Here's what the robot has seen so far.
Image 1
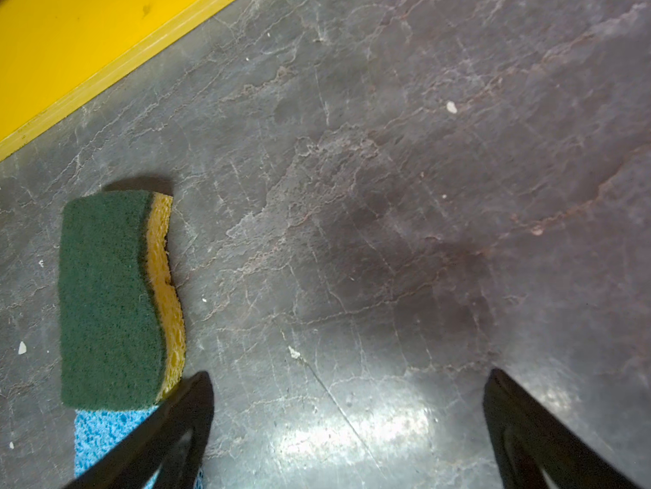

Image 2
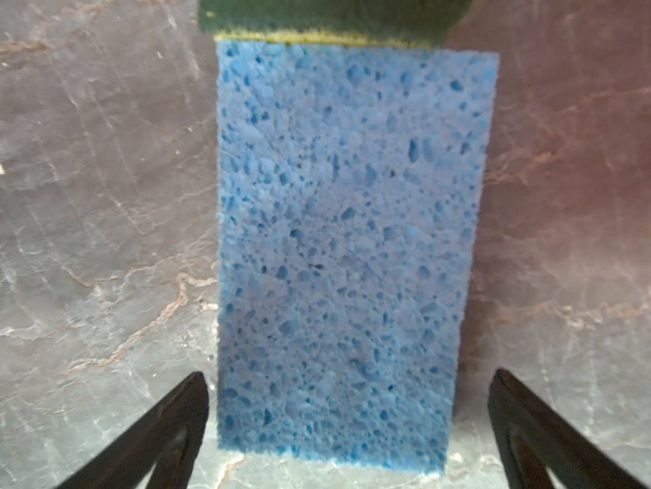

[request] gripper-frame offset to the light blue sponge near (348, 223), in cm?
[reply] right 0.3; up 5.0; forward 1.4
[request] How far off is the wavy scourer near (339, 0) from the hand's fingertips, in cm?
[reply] 10.3
